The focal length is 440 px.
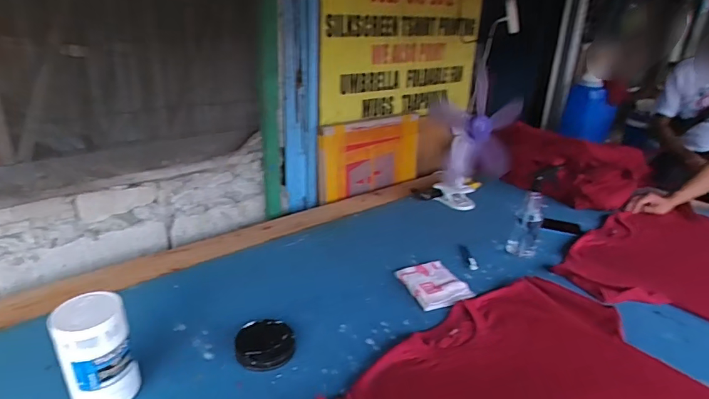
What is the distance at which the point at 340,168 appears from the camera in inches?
59.83

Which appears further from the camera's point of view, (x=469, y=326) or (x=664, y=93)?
(x=664, y=93)

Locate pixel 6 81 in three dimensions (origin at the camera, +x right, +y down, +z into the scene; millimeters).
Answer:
(-797, -271, 986)

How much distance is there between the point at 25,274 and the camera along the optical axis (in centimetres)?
106.2

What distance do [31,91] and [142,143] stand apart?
10.53 inches

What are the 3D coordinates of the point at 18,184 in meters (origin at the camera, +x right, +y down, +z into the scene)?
(-0.787, -0.035, 1.011)

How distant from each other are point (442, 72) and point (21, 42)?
1.363 metres

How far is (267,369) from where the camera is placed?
783 millimetres

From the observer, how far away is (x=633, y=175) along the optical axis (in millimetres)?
1458

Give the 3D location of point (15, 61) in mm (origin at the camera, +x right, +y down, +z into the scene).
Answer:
(-784, -319, 995)

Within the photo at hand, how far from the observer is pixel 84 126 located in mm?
1143

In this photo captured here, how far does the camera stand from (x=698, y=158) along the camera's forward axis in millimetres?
2104

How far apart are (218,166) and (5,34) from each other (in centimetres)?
57.8

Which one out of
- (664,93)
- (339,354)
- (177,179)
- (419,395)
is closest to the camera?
(419,395)

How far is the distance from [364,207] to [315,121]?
0.327 metres

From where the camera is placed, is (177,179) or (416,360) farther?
(177,179)

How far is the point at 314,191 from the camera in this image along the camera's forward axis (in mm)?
1541

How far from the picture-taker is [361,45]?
1.453 m

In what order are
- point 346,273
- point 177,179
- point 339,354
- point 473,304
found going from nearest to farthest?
1. point 339,354
2. point 473,304
3. point 346,273
4. point 177,179

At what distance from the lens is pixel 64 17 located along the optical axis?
0.985m

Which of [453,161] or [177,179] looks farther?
[453,161]

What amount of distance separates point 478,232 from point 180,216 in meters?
0.892

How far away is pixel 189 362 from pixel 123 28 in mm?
847
